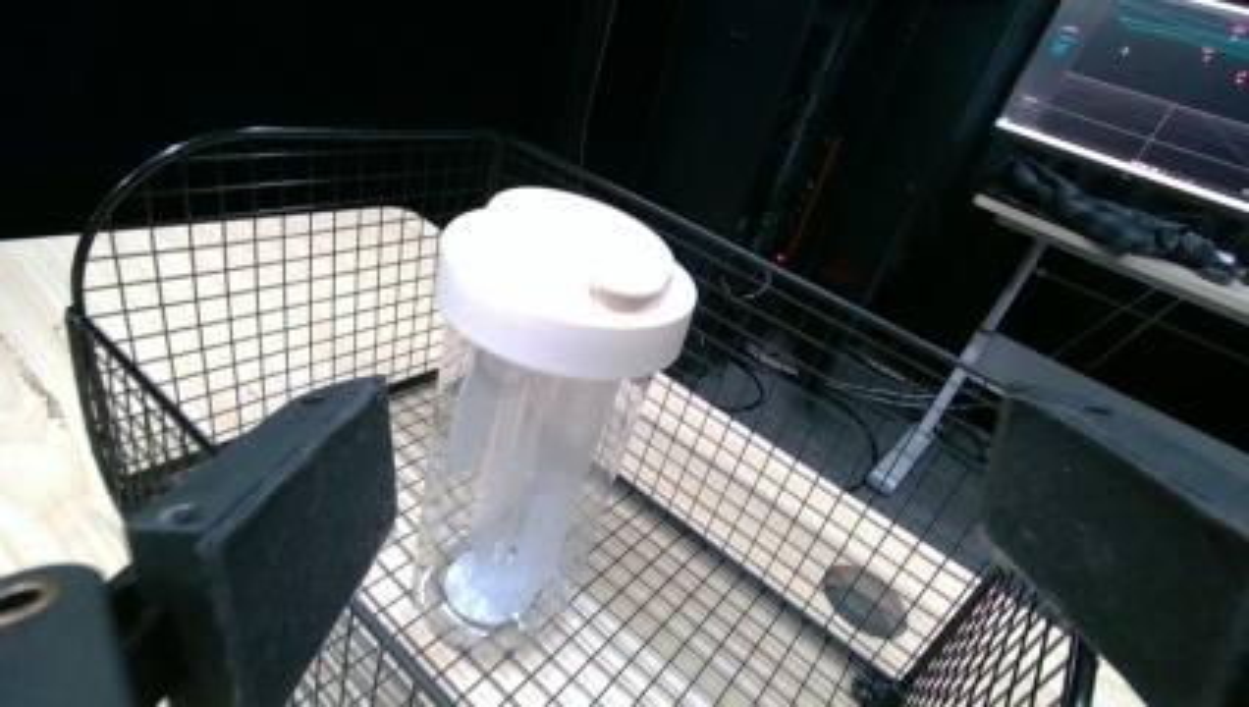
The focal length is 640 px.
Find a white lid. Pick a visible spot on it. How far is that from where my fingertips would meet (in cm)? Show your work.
Where the fingertips would meet: at (674, 390), depth ≈ 11.2 cm
White lid: at (567, 290), depth ≈ 18.3 cm
Forward = object depth − fingertip depth = 18.3 − 11.2 = 7.1 cm
Right of the fingertips ≈ -2.5 cm
Down from the fingertips ≈ -2.5 cm
Distance = √(forward² + right² + down²) = √(7.1² + (-2.5)² + (-2.5)²) = 7.9 cm
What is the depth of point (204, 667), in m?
0.06
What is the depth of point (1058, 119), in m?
1.48
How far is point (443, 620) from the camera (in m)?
0.27
